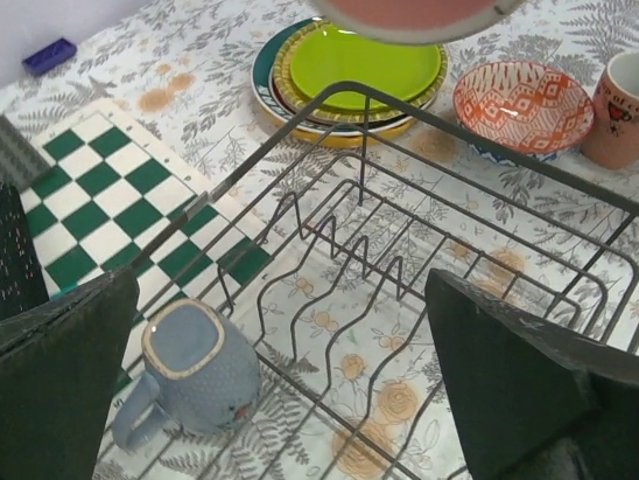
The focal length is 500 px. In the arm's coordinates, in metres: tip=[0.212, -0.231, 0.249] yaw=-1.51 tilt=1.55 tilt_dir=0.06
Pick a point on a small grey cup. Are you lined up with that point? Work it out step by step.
Small grey cup: at (189, 369)
Spot straight below the gripper: (312, 465)
Offset right in the image ≈ -0.060 m
Offset up in the image ≈ 0.023 m
Image right, in the arm's axes = (cos(yaw), sin(yaw)) = (cos(-1.51), sin(-1.51)) = (0.061, -0.998)
Image up, in the arm's axes = (-sin(yaw), cos(yaw)) = (0.998, 0.061)
Move = offset right × image right + offset up × image up = -0.060 × (0.061, -0.998) + 0.023 × (0.998, 0.061) = (0.019, 0.061) m
Target = tip + move = (0.212, -0.231) + (0.019, 0.061) = (0.231, -0.170) m
Length of the move = √(0.019² + 0.061²) = 0.064 m
Lined up (within 0.02 m)? 0.064 ≥ 0.02, so no
